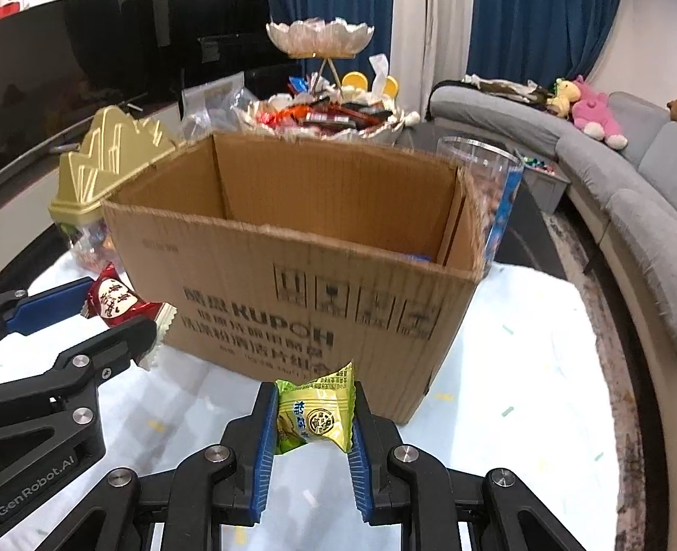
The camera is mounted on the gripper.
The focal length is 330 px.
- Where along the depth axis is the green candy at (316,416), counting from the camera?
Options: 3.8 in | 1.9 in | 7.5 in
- 3.8 in
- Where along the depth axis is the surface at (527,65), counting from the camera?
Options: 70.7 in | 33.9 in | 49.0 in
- 70.7 in
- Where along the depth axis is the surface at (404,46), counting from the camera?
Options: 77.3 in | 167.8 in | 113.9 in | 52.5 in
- 77.3 in
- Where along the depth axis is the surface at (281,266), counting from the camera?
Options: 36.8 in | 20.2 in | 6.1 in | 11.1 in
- 6.1 in
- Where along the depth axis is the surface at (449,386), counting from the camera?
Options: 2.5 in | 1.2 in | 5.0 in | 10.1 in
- 10.1 in
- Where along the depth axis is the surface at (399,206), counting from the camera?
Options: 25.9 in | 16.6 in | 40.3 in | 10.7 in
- 10.7 in
